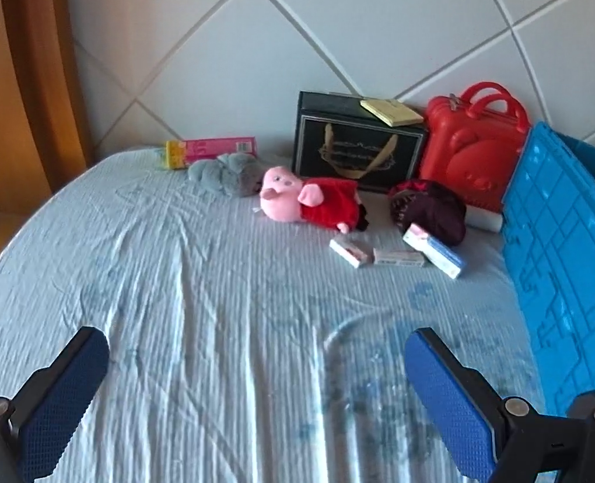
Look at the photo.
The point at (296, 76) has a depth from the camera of 76.4 centimetres.
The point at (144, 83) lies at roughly 77.3 centimetres from the camera.
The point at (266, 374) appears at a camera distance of 49.0 centimetres.
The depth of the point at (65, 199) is 69.7 centimetres.
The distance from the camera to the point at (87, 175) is 76.2 centimetres.
